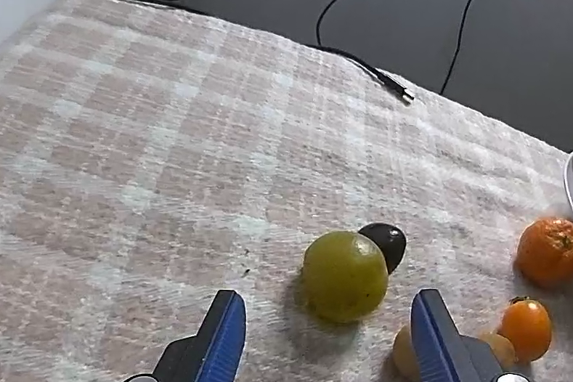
What's the green fruit's width?
A) 1.1 cm
B) 3.3 cm
C) 5.7 cm
D) 1.9 cm
Answer: B
